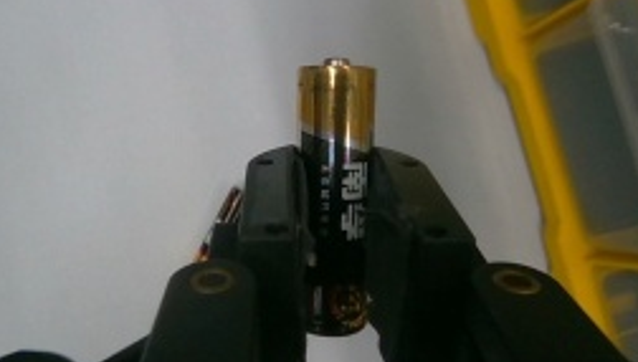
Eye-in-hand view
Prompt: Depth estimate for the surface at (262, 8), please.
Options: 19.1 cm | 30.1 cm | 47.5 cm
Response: 30.1 cm

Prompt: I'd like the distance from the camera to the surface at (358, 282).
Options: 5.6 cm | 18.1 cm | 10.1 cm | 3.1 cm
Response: 10.1 cm

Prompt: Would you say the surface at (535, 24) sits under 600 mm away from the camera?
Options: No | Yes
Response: Yes

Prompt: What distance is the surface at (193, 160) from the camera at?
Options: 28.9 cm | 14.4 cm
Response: 28.9 cm

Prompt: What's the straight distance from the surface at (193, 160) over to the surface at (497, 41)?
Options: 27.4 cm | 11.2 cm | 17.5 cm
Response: 17.5 cm

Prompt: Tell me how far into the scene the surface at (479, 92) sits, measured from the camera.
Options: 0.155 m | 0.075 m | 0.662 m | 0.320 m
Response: 0.320 m

